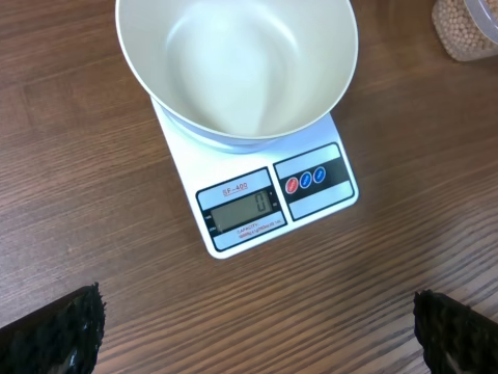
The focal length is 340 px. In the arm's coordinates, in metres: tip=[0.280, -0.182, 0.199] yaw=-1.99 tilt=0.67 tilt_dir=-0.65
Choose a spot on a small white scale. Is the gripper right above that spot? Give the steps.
Small white scale: pixel (263, 191)
Spot straight below the gripper: (221, 270)
Offset right in the picture ≈ 0.033 m
Offset up in the picture ≈ 0.069 m
Picture right, in the arm's axes = (cos(yaw), sin(yaw)) = (cos(-1.99), sin(-1.99)) = (-0.407, -0.913)
Picture up, in the arm's axes = (-sin(yaw), cos(yaw)) = (0.913, -0.407)
Move = offset right × picture right + offset up × picture up = 0.033 × (-0.407, -0.913) + 0.069 × (0.913, -0.407) = (0.050, -0.058) m
Goal = tip + move = (0.280, -0.182) + (0.050, -0.058) = (0.330, -0.240) m
Length of the move = √(0.050² + (-0.058)²) = 0.077 m
Lined up (within 0.02 m)? 0.077 ≥ 0.02, so no
